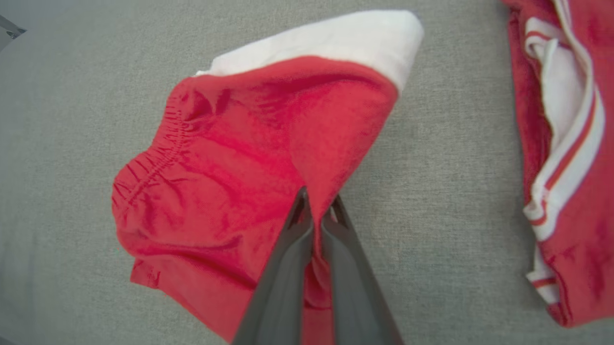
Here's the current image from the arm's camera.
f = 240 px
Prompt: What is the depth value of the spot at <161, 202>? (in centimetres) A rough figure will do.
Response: It's roughly 17 cm from the lens.

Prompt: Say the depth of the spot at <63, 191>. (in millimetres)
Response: Roughly 223 mm.

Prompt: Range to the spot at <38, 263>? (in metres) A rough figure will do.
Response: Estimated at 0.21 m.

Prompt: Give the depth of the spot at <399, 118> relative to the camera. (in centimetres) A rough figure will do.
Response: Estimated at 16 cm.

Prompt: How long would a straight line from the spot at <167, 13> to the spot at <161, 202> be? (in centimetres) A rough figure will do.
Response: Looks like 21 cm.

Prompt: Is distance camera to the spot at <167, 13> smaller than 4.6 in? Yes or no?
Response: No

